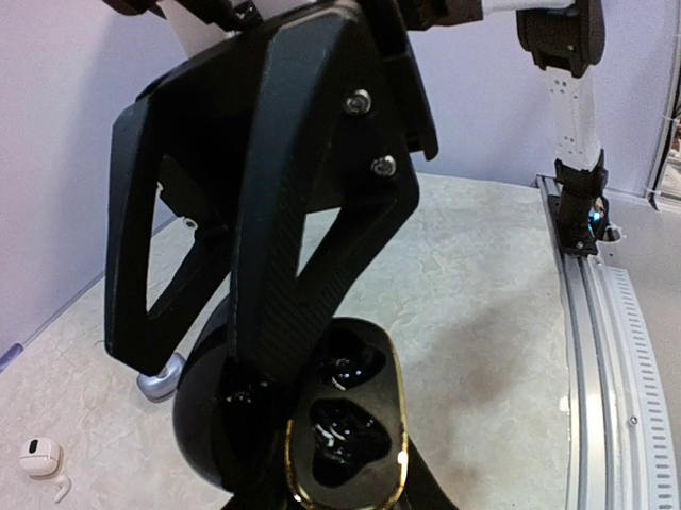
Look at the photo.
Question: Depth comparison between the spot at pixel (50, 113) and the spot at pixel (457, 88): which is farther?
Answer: Comparing the spot at pixel (50, 113) with the spot at pixel (457, 88), the object at greater depth is the spot at pixel (457, 88).

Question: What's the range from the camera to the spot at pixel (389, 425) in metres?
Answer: From the look of it, the spot at pixel (389, 425) is 0.069 m from the camera.

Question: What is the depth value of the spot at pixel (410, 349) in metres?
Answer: The spot at pixel (410, 349) has a depth from the camera of 0.386 m.

